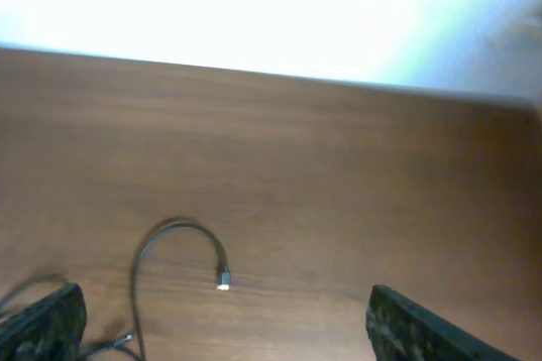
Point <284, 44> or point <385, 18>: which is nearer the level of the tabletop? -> Point <284, 44>.
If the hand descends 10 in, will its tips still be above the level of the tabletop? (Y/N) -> Y.
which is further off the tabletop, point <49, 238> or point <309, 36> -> Point <309, 36>.
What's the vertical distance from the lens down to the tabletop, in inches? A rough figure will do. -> 20 in.
